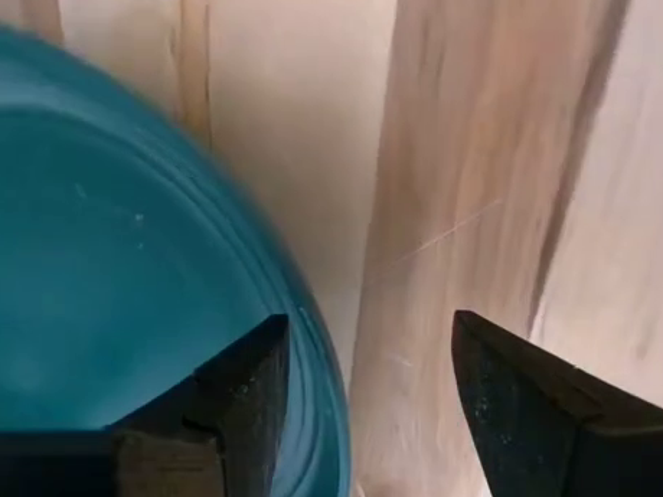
From the camera's viewpoint, the closer of the surface at (x=30, y=350) and the surface at (x=603, y=172) is the surface at (x=603, y=172).
The z-distance from the camera to the dark teal plate at (x=45, y=252) is one hundred forty-seven millimetres.
The picture puts the surface at (x=325, y=281) at a depth of one hundred thirty-five millimetres.
The camera is separated from the surface at (x=153, y=74) by one hundred twenty-seven millimetres.
The camera is separated from the surface at (x=657, y=415) by sixty-one millimetres.
In this image, the depth of the surface at (x=94, y=401) is roughly one hundred sixty-three millimetres.
Relative to the camera, the surface at (x=43, y=229) sits at a depth of one hundred forty-four millimetres.
